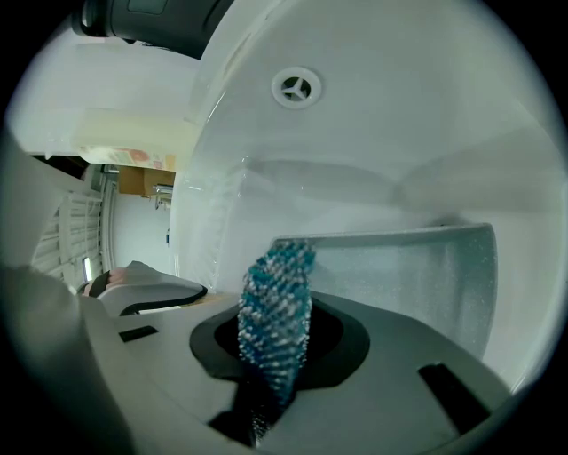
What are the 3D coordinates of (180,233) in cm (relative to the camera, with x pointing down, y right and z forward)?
(1.8, -24.1, 26.9)

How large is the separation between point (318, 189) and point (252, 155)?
82 millimetres

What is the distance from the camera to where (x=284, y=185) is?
0.155 m

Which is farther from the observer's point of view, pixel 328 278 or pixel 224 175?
pixel 224 175

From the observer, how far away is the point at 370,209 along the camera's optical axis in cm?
12.4

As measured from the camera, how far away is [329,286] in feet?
0.382

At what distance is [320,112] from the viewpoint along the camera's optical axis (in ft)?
0.222

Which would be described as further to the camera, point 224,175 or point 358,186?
point 224,175

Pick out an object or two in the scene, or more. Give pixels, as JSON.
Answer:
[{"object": "blue-and-white mesh scrubber", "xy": [278, 306]}]

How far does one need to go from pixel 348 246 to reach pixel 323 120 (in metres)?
0.102

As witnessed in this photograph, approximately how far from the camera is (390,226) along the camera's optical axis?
0.364 ft

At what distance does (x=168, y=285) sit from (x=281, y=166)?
0.160m

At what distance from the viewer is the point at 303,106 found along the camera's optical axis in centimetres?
6.5

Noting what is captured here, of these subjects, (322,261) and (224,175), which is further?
(224,175)

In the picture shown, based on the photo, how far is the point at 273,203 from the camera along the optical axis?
157mm

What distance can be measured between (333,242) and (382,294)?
6.8 centimetres

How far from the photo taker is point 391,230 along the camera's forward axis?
110mm

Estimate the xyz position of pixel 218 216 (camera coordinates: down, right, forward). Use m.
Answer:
(-0.013, -0.094, 0.183)
